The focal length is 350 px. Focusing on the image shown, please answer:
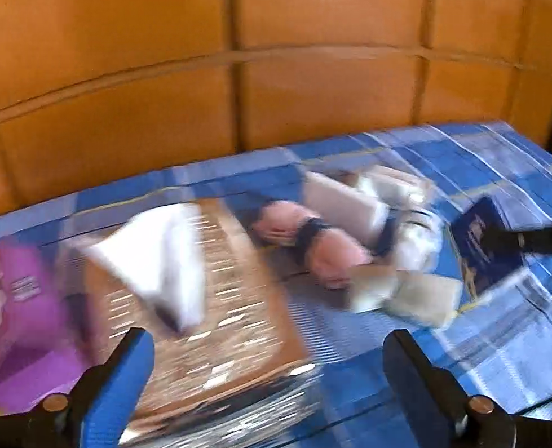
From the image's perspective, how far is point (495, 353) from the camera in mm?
269

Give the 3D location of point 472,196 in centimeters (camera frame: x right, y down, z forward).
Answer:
(30.8, -4.6, 48.1)

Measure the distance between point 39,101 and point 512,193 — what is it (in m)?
0.76

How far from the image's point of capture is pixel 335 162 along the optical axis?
54.1 cm

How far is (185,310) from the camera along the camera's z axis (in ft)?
0.62

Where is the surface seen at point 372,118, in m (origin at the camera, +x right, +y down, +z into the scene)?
(0.193, -0.212, 0.653)

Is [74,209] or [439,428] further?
[74,209]

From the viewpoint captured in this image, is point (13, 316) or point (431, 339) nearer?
point (13, 316)

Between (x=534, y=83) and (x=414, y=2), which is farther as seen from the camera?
(x=534, y=83)

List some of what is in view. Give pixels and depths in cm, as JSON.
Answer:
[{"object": "white packet", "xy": [163, 264], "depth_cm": 20.3}, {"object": "woven basket", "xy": [214, 351], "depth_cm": 17.2}, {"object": "purple pack", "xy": [17, 323], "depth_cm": 13.8}]

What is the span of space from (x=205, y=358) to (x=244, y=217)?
0.27 m

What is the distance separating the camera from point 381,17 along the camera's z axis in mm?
523

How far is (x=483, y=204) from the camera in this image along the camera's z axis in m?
0.24

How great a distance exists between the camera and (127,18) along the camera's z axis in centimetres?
38.4

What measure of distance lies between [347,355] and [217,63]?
0.43 meters

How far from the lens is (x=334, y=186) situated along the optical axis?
386 mm

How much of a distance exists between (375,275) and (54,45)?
494 millimetres

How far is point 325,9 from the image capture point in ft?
1.59
